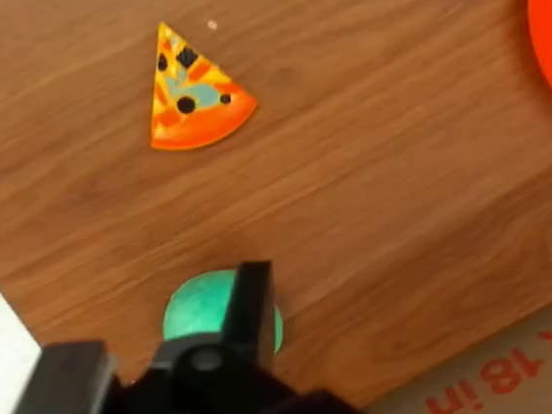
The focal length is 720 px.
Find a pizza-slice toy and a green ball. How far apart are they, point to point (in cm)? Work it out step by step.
Pizza-slice toy: at (201, 105), depth ≈ 40.5 cm
Green ball: at (201, 297), depth ≈ 40.2 cm
Offset in the image plane ≈ 10.7 cm
Depth offset = 40.5 - 40.2 = 0.3 cm
Distance = √(offset in the image plane² + depth offset²) = √(10.7² + 0.3²) = 10.7 cm
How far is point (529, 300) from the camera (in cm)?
48.8
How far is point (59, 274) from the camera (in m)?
0.43
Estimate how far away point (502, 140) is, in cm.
45.8
